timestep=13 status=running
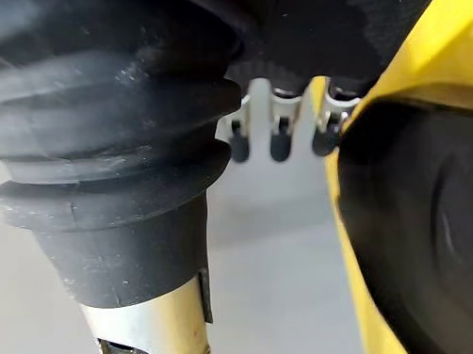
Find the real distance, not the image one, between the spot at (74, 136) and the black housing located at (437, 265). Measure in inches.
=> 8 inches
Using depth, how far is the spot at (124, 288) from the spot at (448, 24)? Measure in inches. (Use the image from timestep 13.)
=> 7 inches
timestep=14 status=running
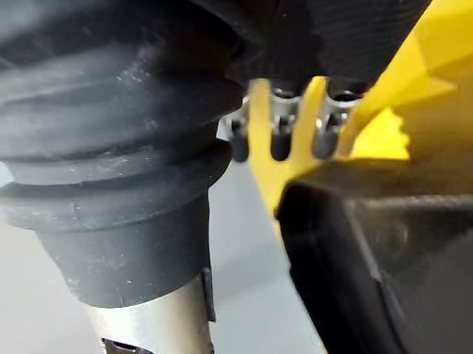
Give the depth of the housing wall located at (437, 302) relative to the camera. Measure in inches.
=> 4 inches
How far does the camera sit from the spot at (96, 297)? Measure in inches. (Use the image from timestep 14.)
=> 3 inches
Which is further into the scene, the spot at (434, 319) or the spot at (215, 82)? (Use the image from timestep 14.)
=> the spot at (434, 319)
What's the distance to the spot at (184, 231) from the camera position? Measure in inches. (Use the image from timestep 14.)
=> 3 inches
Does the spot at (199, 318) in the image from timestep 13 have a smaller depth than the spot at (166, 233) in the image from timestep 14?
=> no
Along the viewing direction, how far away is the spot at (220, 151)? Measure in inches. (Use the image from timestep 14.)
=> 3 inches
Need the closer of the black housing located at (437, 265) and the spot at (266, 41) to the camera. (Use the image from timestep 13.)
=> the spot at (266, 41)
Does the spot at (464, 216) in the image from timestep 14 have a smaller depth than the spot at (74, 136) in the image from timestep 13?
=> no
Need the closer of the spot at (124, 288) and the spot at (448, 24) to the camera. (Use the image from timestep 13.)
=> the spot at (124, 288)
